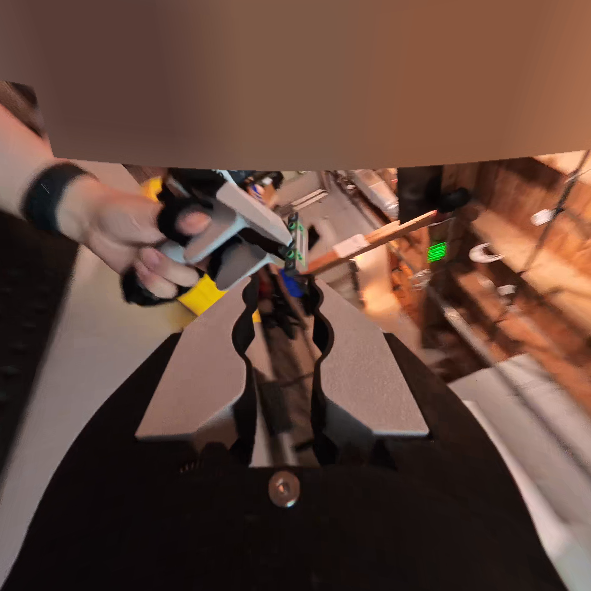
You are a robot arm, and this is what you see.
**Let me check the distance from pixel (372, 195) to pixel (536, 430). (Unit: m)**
4.29 m

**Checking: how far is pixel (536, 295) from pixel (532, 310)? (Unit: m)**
0.27 m

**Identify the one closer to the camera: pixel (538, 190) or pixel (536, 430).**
Pixel (538, 190)

